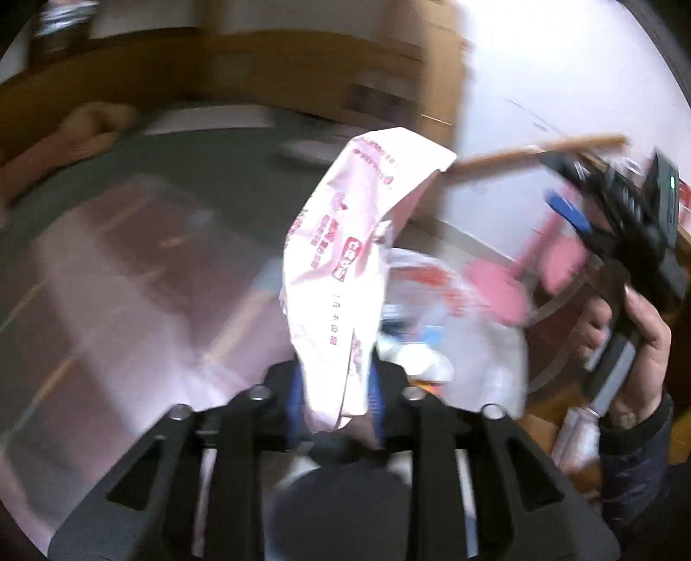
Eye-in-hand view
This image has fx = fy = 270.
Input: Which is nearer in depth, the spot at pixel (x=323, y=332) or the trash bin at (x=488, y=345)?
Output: the spot at pixel (x=323, y=332)
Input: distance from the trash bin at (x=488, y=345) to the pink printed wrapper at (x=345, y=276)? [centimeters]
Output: 34.3 cm
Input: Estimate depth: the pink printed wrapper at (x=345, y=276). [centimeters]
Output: 10.0 cm
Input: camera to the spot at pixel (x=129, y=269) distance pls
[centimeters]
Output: 33.6 cm
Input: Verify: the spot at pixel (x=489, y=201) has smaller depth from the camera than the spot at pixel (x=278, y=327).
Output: no
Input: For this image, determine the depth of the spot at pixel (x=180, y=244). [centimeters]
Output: 38.9 cm
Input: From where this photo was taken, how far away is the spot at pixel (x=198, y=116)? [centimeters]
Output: 92.1 cm
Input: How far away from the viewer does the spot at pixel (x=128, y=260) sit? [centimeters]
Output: 34.6 cm
